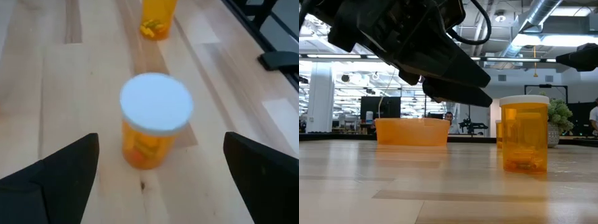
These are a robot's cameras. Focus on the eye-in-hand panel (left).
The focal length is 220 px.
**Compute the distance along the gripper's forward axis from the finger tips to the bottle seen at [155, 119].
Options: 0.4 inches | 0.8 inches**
0.8 inches

